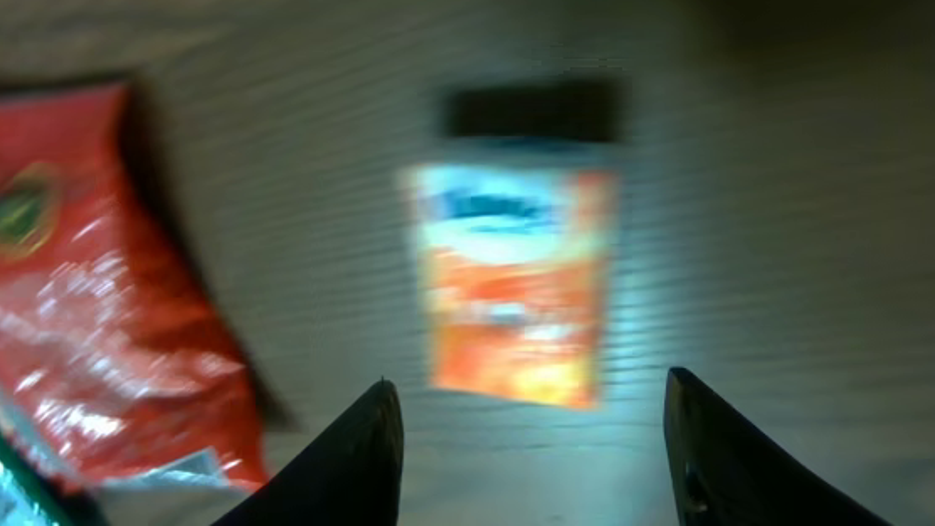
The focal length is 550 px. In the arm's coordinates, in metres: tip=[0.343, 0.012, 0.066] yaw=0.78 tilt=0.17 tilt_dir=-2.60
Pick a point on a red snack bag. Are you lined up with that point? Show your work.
Red snack bag: pixel (118, 394)
Spot straight below the gripper: (549, 297)
Error right in the picture ≈ -0.150 m
Error up in the picture ≈ -0.060 m
Picture right, in the arm's axes = (cos(yaw), sin(yaw)) = (cos(0.78), sin(0.78)) = (0.711, 0.703)
Picture up, in the arm's axes = (-sin(yaw), cos(yaw)) = (-0.703, 0.711)
Move = error right × picture right + error up × picture up = -0.150 × (0.711, 0.703) + (-0.060) × (-0.703, 0.711) = (-0.064, -0.148) m
Target = tip + move = (0.343, 0.012) + (-0.064, -0.148) = (0.279, -0.136) m
Length of the move = √((-0.064)² + (-0.148)²) = 0.161 m
Lined up (within 0.02 m)? 0.161 ≥ 0.02, so no
